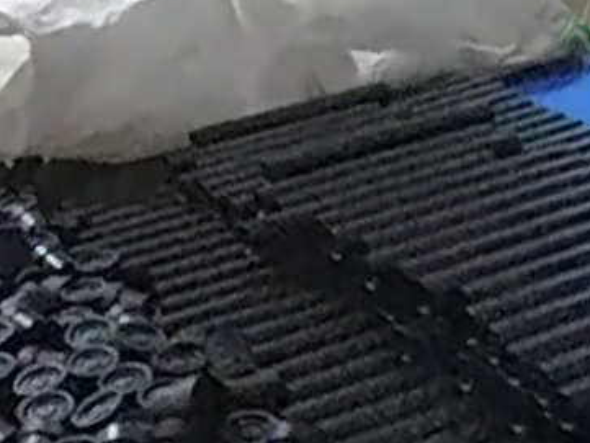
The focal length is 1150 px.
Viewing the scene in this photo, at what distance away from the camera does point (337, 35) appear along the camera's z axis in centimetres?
125.8

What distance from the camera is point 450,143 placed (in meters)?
1.006

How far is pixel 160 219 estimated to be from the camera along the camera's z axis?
999 mm

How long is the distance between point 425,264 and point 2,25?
0.513 meters

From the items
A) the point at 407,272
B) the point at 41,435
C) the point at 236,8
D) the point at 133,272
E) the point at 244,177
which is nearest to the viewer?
the point at 41,435

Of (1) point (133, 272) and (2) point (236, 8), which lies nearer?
(1) point (133, 272)

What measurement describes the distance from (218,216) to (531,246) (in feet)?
0.937

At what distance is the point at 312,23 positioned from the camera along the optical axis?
1252 millimetres

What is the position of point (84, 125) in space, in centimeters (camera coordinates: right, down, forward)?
(-20.5, -9.4, 111.1)

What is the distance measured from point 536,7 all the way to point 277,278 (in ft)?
1.980

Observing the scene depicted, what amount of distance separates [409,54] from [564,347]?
2.151 ft

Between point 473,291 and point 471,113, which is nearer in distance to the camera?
point 473,291

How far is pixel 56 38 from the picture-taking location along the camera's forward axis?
1.048m

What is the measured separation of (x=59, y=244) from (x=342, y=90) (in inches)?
15.83

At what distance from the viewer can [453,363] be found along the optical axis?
0.732 metres

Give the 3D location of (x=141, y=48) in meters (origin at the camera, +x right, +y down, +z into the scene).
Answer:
(-0.150, -0.169, 1.113)

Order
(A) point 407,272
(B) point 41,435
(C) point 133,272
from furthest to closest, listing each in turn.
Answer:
(C) point 133,272, (A) point 407,272, (B) point 41,435

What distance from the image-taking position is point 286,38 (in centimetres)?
123.6

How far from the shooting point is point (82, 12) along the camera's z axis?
112.1cm

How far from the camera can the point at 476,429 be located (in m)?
0.698

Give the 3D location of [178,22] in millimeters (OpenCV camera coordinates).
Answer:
(-119, -204, 1171)

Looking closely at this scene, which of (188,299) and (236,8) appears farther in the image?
(236,8)

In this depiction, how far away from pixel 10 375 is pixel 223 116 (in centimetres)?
46.9
